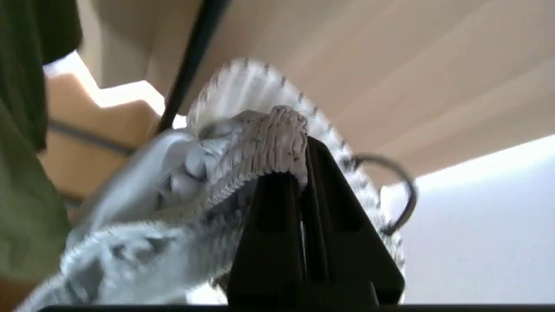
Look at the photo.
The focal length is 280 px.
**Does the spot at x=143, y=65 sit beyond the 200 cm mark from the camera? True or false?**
false

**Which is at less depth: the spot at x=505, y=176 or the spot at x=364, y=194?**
spot at x=364, y=194

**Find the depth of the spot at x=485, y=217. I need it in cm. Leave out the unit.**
75.9

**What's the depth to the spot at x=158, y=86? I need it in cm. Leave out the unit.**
80.2

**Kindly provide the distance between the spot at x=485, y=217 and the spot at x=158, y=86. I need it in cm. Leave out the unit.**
98.3

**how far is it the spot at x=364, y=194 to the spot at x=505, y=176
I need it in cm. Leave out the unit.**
50.1

